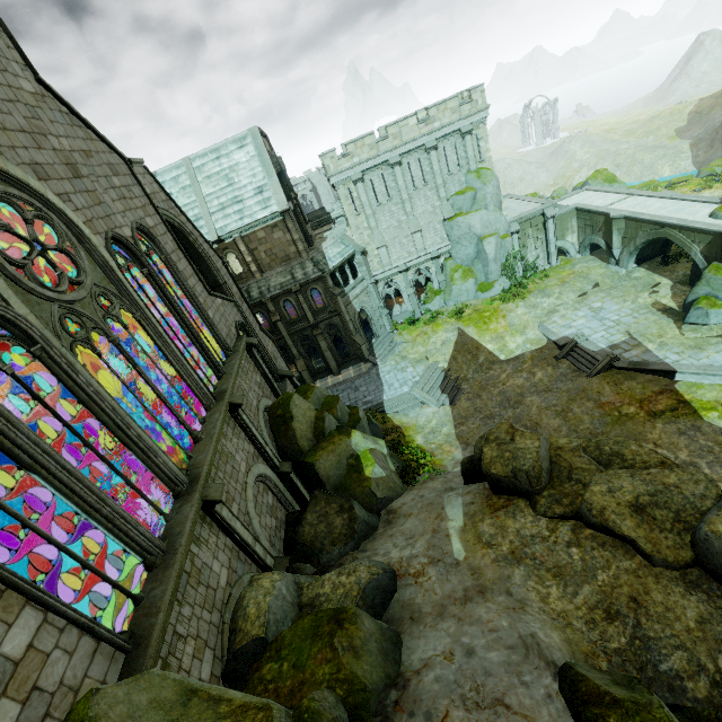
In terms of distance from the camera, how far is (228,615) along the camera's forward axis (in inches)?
393

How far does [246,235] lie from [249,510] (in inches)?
878

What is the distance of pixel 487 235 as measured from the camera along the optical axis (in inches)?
1243

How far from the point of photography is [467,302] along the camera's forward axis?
113ft

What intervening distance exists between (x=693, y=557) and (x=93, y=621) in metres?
13.8

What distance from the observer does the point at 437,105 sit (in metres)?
28.5

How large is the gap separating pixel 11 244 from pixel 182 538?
51.3 feet

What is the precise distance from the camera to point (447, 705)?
250 inches

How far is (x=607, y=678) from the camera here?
6.80 meters

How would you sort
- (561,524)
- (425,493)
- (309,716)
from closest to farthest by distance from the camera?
(309,716), (561,524), (425,493)

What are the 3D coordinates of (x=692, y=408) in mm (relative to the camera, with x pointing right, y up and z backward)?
(18243, -2642, -19891)

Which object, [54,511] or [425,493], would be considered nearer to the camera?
[425,493]

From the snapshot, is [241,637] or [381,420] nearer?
[241,637]

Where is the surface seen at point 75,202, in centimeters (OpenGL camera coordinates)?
(-891, 494, -1124)

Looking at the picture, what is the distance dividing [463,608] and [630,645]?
3761 millimetres

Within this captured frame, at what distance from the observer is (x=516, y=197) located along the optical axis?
38031mm

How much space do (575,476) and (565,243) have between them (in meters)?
30.8

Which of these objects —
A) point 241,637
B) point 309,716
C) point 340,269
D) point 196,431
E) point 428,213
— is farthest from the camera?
point 340,269

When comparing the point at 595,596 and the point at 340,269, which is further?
the point at 340,269

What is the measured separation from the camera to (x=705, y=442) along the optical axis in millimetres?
18547

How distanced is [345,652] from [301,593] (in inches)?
154

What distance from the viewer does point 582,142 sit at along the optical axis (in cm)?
7562

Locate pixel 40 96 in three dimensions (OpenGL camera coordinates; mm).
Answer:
(-10384, 8559, -11680)
